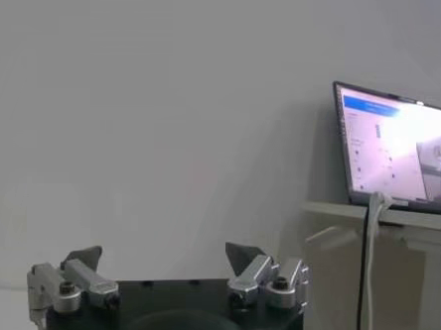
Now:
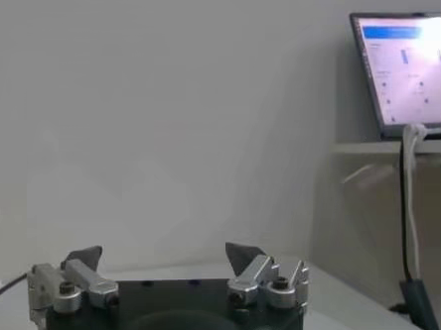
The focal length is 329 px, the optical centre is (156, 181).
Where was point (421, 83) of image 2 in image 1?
[390, 158]
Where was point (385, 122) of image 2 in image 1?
[354, 188]
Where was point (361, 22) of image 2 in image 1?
[342, 91]
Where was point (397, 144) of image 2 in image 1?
[363, 209]
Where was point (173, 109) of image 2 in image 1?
[152, 135]
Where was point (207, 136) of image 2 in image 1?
[181, 169]
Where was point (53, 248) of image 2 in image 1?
out of view
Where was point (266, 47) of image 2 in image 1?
[253, 95]
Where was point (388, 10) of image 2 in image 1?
[368, 87]
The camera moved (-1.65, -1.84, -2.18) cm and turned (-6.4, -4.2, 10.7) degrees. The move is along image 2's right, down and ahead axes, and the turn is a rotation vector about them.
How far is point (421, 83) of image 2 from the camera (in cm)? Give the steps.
Match in image 1: (390, 158)
Lens distortion: too large to triangulate
Depth by eye ~ 65.8 cm
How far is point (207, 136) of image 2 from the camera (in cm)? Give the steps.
Match in image 1: (181, 169)
Lens distortion: small
Without the rotation = (181, 169) rotated by (6.4, 4.2, -10.7) degrees = (200, 125)
Shift in y = 125 - 136 = -11 px
Pixels from centre = 125 - 181 = -56 px
Depth = (focal length * move down - pixels from centre * move ahead) / shift = (329 * (-1.84) - (-56) * (-2.18)) / (-11) = (-605.36 - 122.08) / (-11) = -727.44 / (-11) = 66.1 cm
